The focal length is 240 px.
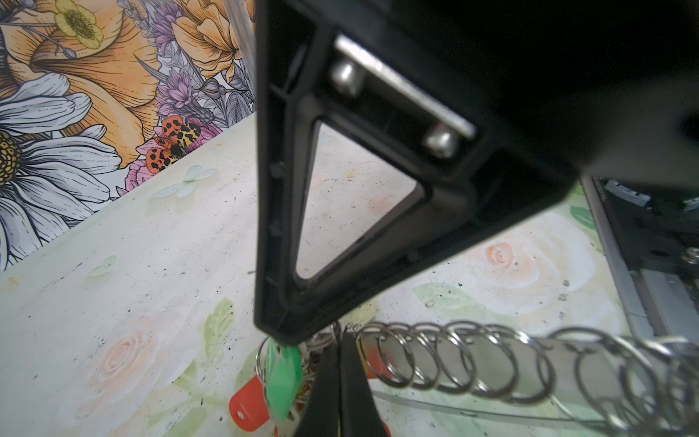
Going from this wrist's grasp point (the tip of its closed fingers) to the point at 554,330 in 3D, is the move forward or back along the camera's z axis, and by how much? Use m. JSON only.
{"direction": "forward", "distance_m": 0.087}

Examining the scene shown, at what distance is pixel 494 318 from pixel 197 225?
0.378 m

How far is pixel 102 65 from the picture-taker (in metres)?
0.452

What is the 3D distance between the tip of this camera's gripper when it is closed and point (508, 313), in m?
0.172

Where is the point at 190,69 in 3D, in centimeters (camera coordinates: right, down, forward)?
(-36.0, -31.7, 59.2)

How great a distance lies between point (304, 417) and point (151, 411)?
0.214m

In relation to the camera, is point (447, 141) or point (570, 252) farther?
point (570, 252)

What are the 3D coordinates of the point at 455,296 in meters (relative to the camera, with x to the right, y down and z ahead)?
(0.100, 0.070, 0.215)

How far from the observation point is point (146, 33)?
1.651 ft

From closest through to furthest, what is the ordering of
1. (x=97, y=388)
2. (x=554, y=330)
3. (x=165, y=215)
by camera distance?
1. (x=554, y=330)
2. (x=97, y=388)
3. (x=165, y=215)

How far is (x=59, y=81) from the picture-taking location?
0.409 m

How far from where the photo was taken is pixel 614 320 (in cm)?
18.1

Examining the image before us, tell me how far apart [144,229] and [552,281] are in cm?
51.2

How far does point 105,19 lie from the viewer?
1.460 ft

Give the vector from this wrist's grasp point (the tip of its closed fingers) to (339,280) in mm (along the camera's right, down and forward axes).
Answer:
(1, -34, -30)

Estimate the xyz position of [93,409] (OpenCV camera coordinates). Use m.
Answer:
(-0.200, 0.152, 0.199)

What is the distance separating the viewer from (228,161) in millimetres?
504

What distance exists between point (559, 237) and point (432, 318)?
153 mm

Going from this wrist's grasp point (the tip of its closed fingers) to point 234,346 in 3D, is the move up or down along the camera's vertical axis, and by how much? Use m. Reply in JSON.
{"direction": "down", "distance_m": 0.062}

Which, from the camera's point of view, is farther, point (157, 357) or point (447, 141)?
point (157, 357)

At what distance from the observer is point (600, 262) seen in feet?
0.701

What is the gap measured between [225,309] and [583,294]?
316mm

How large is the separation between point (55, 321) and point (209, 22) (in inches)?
25.62

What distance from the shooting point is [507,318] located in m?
0.194

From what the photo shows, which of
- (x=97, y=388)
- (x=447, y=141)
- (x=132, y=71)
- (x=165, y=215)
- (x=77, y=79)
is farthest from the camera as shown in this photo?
(x=132, y=71)

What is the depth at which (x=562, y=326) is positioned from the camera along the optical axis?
0.600ft

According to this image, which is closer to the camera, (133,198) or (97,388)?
(97,388)
